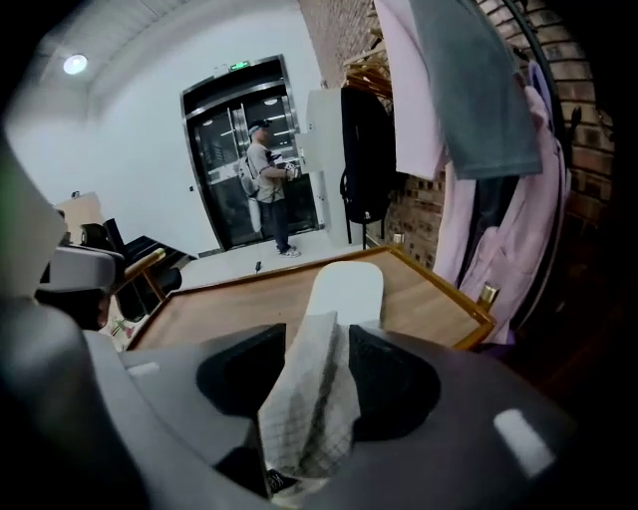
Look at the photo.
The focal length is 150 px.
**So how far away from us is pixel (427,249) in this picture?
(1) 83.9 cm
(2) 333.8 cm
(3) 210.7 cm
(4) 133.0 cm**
(1)

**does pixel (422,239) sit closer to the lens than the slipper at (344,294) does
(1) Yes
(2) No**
(2)

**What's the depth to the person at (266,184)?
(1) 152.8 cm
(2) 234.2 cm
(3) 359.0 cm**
(1)

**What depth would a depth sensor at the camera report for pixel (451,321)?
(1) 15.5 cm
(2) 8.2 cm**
(1)

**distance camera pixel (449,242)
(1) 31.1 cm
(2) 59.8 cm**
(1)

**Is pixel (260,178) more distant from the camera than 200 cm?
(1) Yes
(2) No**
(2)

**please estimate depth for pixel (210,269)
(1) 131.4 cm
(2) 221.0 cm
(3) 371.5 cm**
(2)

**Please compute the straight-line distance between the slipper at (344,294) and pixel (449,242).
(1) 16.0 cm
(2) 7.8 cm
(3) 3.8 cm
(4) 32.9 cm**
(4)

